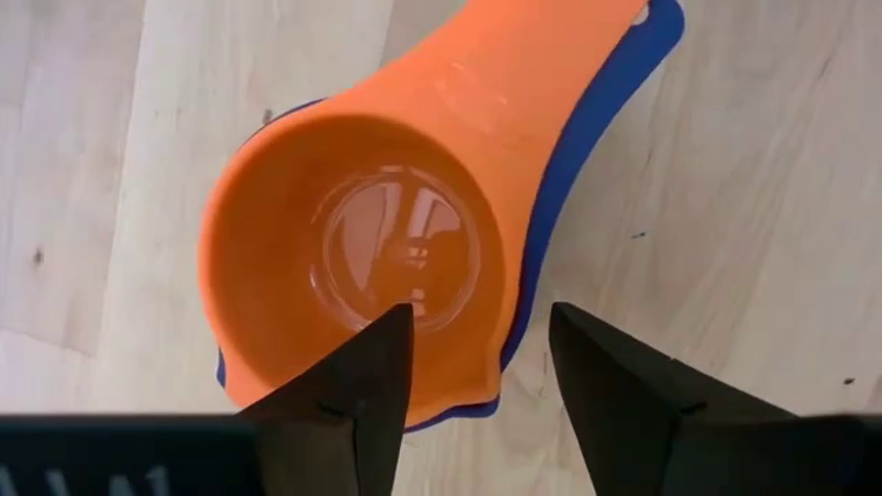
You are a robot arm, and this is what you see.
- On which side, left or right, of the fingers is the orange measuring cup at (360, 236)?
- Looks like left.
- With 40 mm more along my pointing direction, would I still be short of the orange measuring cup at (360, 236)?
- No.
